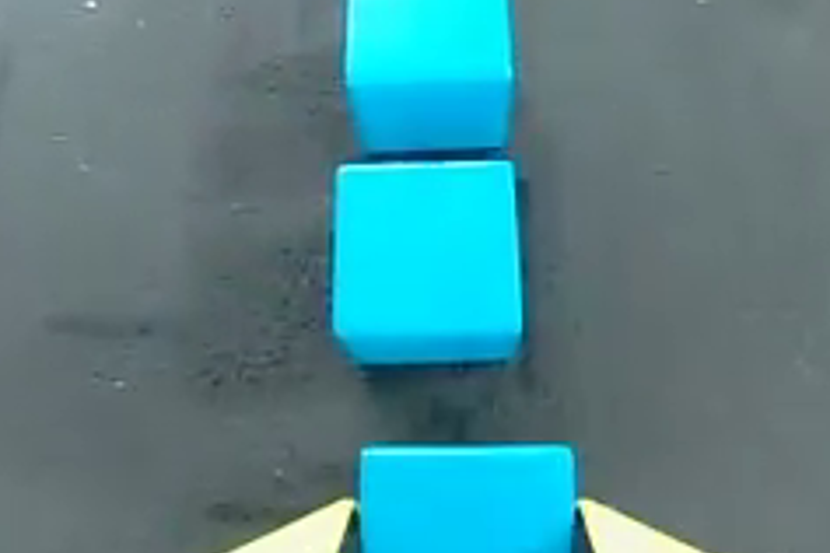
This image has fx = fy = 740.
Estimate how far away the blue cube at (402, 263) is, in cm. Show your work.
True size ≈ 3.1 cm
Endpoints: (335, 266), (521, 260)
Size in pixels = √((521 − 335)² + (266 − 260)²) = 186 px
Depth = focal length × true size ÷ size in pixels = 740 × 3.1 ÷ 186 = 12.3 cm
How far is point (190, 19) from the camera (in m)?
0.170
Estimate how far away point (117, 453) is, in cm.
13.8
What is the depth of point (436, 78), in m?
0.132
